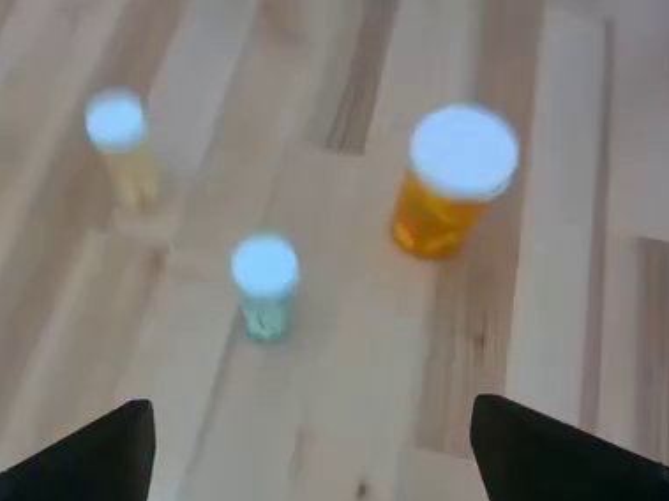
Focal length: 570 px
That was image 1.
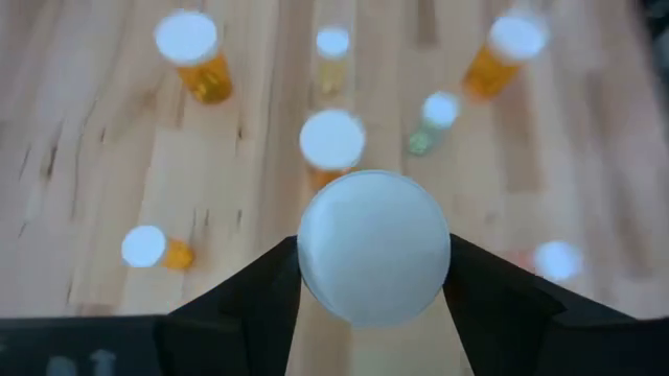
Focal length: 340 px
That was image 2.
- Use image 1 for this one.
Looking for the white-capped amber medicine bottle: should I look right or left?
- Right.
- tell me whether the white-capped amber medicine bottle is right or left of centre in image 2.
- Left.
